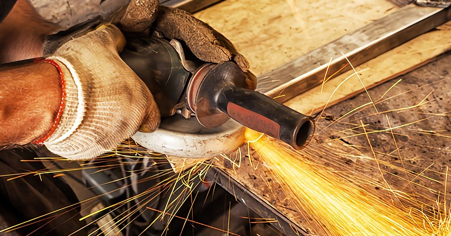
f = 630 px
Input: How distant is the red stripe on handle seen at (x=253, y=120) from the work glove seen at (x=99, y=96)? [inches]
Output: 7 inches
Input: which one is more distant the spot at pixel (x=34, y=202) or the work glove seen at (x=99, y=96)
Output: The spot at pixel (x=34, y=202)
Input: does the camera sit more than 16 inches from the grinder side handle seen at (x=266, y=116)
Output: Yes
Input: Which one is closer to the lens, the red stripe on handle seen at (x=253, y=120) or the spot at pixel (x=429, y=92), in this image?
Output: The red stripe on handle seen at (x=253, y=120)
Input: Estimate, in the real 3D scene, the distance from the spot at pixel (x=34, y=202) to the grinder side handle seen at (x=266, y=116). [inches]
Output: 19 inches
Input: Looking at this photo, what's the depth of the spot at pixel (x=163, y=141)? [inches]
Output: 31 inches
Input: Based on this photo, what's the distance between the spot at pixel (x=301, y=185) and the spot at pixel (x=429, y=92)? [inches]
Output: 11 inches
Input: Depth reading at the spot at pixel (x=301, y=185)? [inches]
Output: 37 inches
